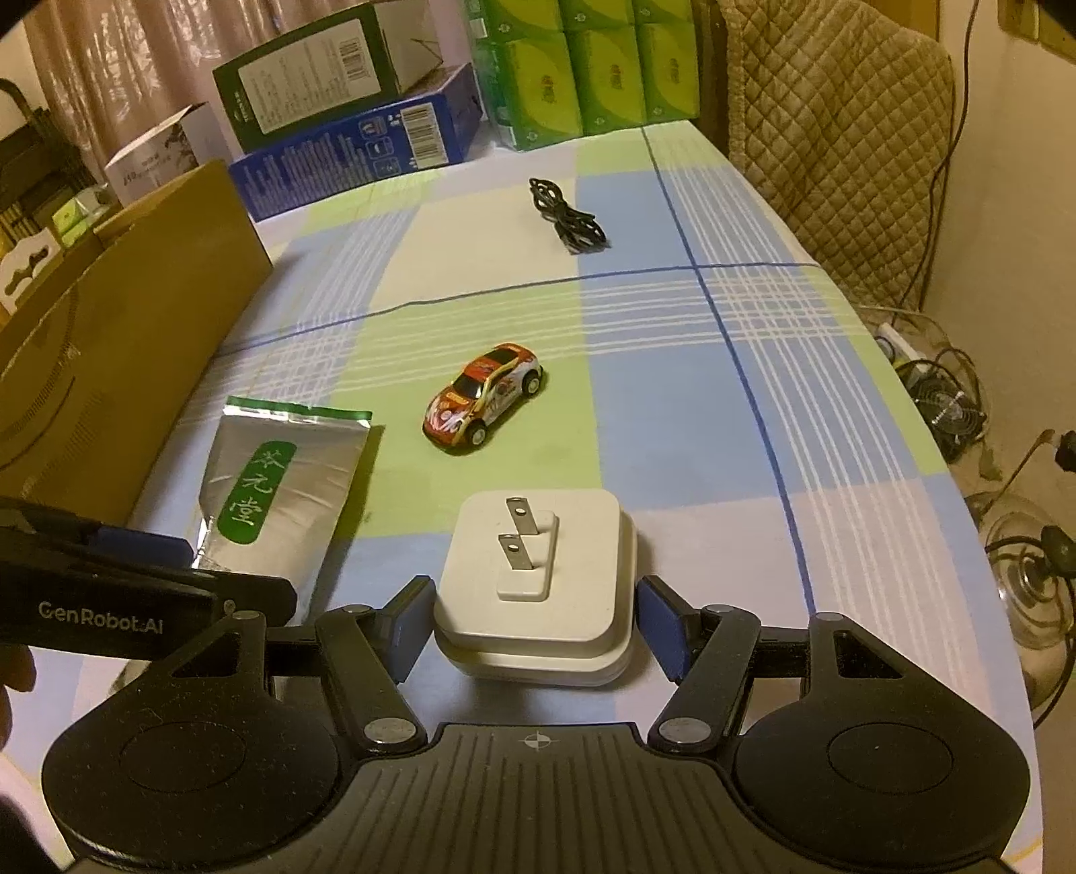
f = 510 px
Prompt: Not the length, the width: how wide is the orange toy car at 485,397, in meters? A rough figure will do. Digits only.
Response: 0.03

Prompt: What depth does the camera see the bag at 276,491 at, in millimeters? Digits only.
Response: 194

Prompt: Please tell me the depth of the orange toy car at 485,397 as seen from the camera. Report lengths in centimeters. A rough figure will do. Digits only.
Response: 23

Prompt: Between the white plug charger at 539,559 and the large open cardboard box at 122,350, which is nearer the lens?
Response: white plug charger

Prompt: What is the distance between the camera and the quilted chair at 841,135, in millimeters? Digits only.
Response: 502

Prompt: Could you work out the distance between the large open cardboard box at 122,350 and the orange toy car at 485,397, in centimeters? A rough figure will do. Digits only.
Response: 25

